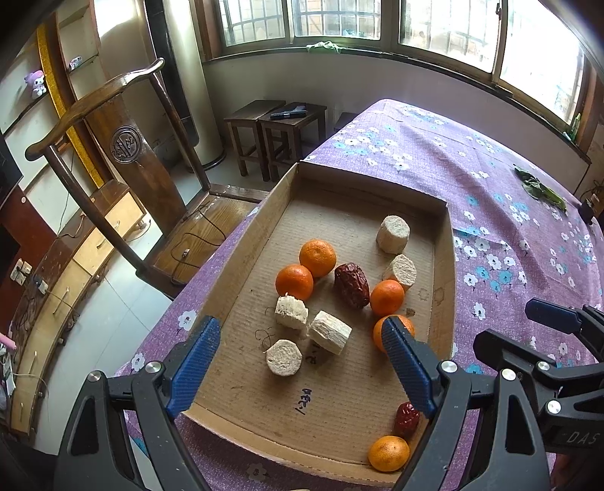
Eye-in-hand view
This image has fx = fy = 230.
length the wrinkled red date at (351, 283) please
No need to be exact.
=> Roughly 4 centimeters.
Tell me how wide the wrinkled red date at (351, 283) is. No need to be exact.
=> Looks like 3 centimeters.
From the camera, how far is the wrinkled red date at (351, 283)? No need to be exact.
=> Approximately 20 centimeters.
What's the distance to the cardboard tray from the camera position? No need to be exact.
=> The depth is 16 centimeters.
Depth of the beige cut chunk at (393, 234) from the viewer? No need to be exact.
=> That's 23 centimeters.
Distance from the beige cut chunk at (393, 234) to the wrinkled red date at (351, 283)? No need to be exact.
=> 7 centimeters
